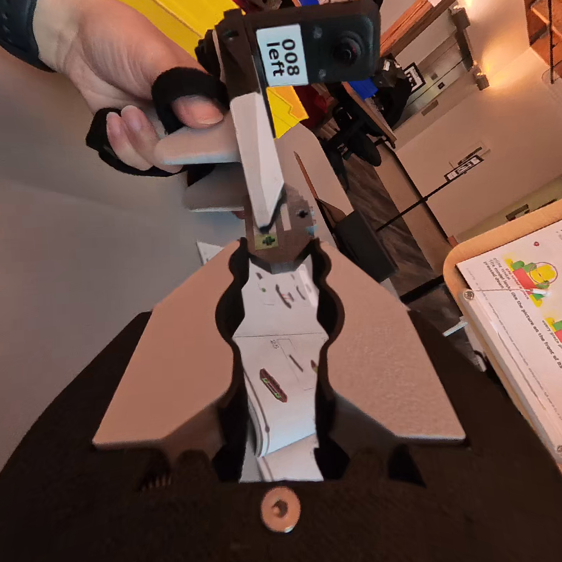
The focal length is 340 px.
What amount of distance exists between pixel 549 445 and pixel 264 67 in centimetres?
47.0

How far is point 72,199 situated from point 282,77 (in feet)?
0.58

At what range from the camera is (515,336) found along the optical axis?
0.42 m

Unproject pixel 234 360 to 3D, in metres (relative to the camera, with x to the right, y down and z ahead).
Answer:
(-0.011, 0.018, 0.080)

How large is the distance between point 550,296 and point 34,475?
52.7cm

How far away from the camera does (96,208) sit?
0.27 m

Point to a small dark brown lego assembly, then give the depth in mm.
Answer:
(281, 246), 139 mm

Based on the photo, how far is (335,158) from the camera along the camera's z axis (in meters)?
2.50

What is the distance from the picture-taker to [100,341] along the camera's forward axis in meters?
0.22

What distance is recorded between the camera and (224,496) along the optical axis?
0.05 meters

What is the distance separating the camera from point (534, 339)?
0.42 m

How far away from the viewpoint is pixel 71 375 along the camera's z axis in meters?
0.20

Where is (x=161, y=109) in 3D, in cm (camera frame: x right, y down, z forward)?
(-5.9, -8.5, 16.7)

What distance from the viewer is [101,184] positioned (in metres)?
0.28
